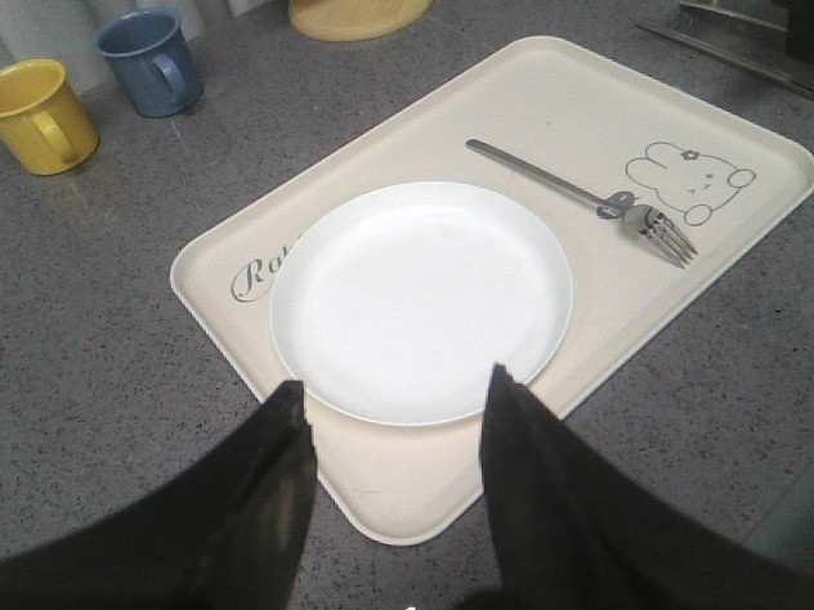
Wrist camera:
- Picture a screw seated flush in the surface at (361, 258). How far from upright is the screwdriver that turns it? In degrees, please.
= 2
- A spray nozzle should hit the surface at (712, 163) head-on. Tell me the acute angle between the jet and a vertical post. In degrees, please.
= 0
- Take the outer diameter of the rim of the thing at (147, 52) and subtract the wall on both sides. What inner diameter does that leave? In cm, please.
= 6.3
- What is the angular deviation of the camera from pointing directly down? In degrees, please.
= 37
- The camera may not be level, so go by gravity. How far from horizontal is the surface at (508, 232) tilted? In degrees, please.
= 29
